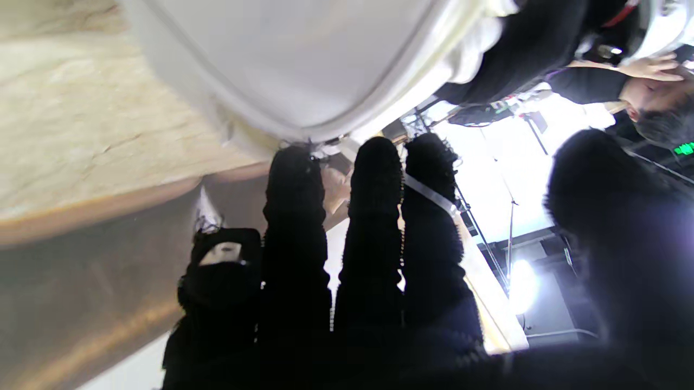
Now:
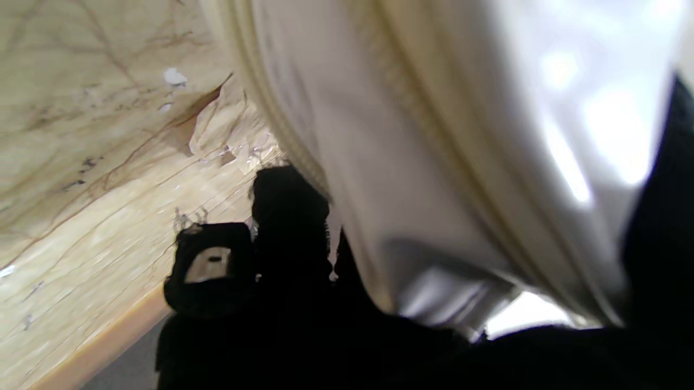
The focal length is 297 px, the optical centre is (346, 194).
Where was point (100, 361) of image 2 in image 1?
[6, 243]
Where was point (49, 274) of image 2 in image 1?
[9, 92]
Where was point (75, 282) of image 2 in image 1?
[23, 121]
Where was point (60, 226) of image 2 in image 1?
[39, 44]
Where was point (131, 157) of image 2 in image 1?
[109, 16]
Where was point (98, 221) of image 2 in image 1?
[66, 62]
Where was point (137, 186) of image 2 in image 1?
[106, 48]
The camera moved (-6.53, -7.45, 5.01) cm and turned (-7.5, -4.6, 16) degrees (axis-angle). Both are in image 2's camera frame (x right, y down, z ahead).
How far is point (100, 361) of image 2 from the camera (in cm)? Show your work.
Same point in image 1: (6, 243)
Lens distortion: too large to triangulate
Estimated depth ≈ 33.2 cm
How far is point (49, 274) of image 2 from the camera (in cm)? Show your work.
Same point in image 1: (9, 92)
Lens distortion: too large to triangulate
Estimated depth ≈ 15.5 cm
